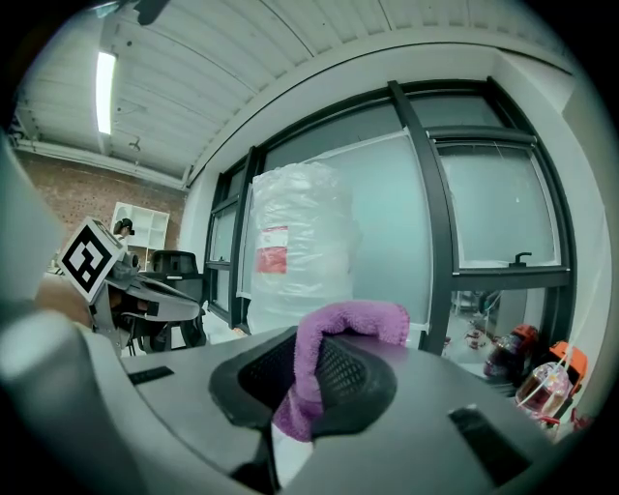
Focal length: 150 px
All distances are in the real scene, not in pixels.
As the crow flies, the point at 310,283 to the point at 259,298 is 124 mm.
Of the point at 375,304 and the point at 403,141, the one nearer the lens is the point at 375,304.
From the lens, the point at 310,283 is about 268 mm away.
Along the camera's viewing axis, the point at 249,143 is 1490 mm out.
